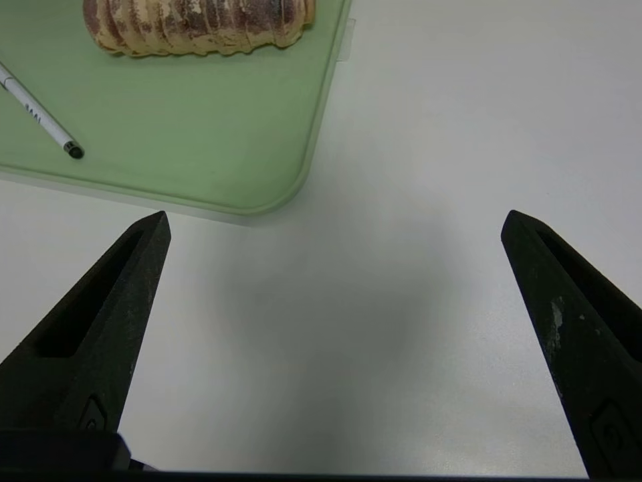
Which one is closer up, pixel (21, 369) or pixel (412, 339)?

pixel (21, 369)

Which one is closer up, pixel (78, 414) or pixel (358, 327)?

pixel (78, 414)

Find the depth of pixel (639, 140). (Unit: cm) Digits only.

22.4

Range to pixel (431, 211)? (Unit: cm) Digits only.

23.2

Please tell me the depth of pixel (523, 361) as seen from the camera. (Unit: cm) Digits only.

20.8

